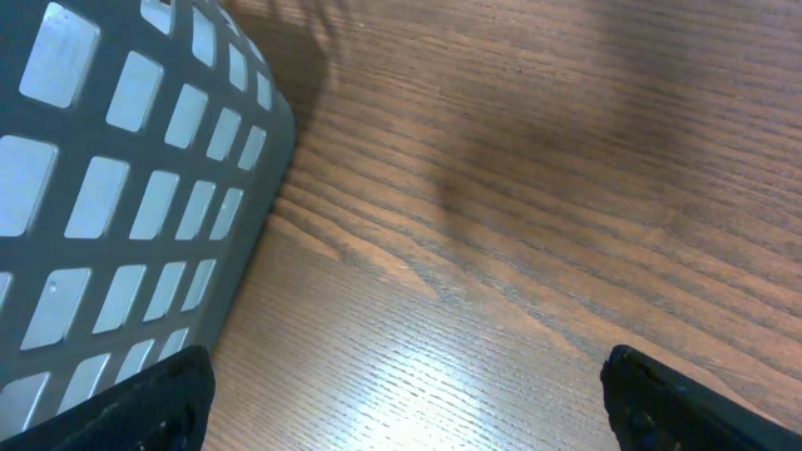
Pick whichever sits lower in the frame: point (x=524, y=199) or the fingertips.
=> The fingertips
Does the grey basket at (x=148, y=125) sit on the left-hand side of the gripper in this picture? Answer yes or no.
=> Yes
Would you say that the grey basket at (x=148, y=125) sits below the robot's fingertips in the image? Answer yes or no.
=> No
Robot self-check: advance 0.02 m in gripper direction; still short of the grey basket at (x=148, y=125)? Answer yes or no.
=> Yes
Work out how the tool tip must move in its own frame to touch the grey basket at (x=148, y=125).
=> 0.077 m to the left / 0.046 m up / 0.053 m forward
